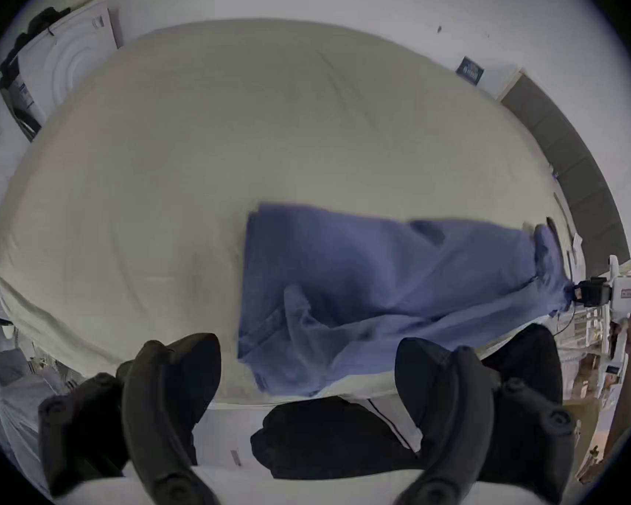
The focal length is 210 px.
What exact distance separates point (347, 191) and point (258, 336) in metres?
0.158

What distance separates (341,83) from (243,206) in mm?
288

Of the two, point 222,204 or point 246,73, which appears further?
point 246,73

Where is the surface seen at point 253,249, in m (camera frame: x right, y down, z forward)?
(-0.050, -0.002, 0.161)

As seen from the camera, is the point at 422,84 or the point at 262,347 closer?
the point at 262,347

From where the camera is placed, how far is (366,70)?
0.322 meters

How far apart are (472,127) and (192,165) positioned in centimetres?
58.8

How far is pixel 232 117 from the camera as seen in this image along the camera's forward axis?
0.208 meters

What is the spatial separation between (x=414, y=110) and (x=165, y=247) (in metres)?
0.432

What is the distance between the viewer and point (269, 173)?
0.193 meters

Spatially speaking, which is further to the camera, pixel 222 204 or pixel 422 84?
pixel 422 84

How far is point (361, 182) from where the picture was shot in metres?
0.213

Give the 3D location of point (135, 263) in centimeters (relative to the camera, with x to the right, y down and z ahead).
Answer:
(-15.8, 1.1, 13.9)

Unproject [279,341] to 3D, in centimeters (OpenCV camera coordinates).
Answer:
(-2.7, 6.8, 14.9)

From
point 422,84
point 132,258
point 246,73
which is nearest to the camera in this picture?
point 132,258

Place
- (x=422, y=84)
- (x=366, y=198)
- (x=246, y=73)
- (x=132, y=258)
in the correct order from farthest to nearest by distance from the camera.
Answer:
(x=422, y=84), (x=246, y=73), (x=366, y=198), (x=132, y=258)

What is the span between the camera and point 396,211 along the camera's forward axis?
0.694 feet

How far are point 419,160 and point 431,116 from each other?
0.166 m

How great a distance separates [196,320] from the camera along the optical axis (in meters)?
0.140

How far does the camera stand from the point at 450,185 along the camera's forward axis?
0.829 feet

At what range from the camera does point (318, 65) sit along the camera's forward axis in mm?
290

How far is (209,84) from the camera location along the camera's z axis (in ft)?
0.733

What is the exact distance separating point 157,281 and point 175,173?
0.361 feet
